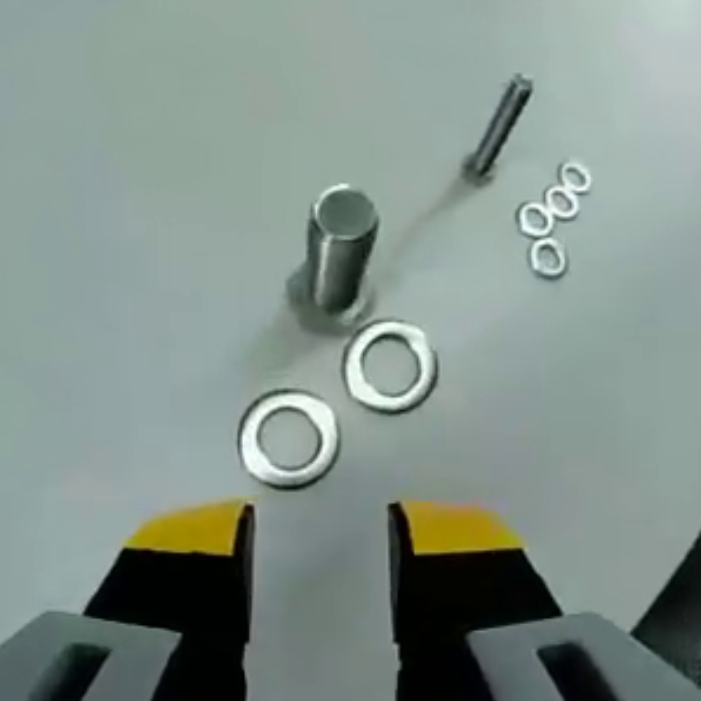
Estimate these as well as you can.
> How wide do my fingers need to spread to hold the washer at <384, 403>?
Probably around 3.5 cm.
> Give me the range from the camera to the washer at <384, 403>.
17.7 cm or so.
